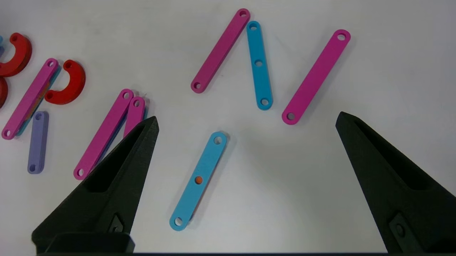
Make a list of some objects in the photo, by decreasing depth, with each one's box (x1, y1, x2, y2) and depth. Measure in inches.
- red curved plastic piece: [0, 33, 32, 77]; 13.5 in
- red curved plastic piece: [0, 77, 8, 108]; 13.3 in
- purple plastic bar: [1, 58, 58, 140]; 12.7 in
- red curved plastic piece: [45, 60, 86, 105]; 12.5 in
- purple plastic bar: [27, 111, 49, 174]; 12.1 in
- purple plastic bar: [191, 9, 250, 94]; 11.4 in
- purple plastic bar: [73, 89, 134, 180]; 11.4 in
- purple plastic bar: [123, 96, 145, 138]; 11.4 in
- purple plastic bar: [282, 30, 351, 125]; 10.2 in

